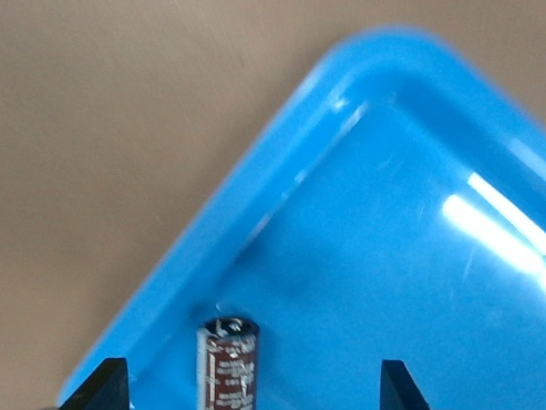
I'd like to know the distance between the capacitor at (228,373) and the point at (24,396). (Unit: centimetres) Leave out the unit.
13.9

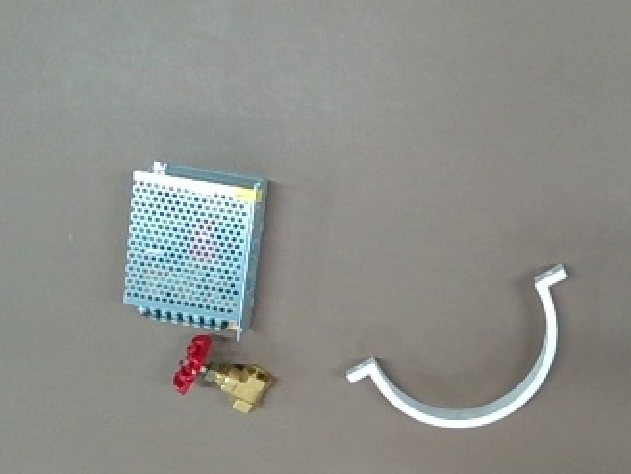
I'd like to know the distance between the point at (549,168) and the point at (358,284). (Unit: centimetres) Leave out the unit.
18.4

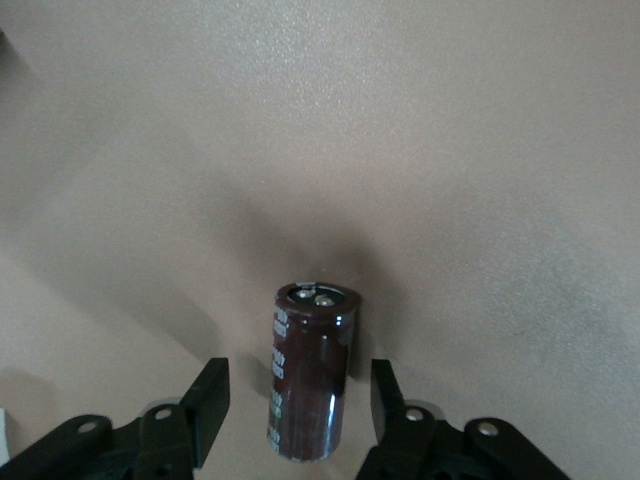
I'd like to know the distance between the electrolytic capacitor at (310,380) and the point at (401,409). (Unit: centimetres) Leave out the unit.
3.5

